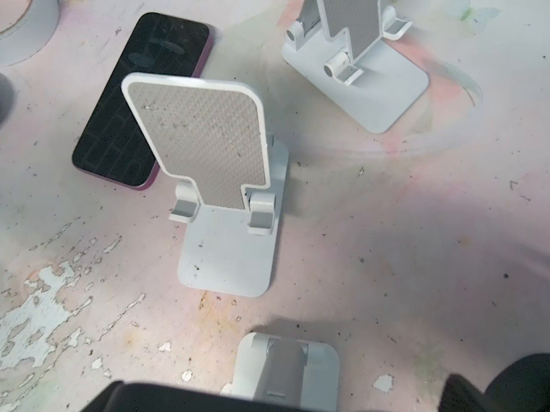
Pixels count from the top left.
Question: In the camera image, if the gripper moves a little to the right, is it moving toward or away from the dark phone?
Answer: Away from.

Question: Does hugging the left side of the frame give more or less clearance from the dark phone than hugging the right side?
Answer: Less.

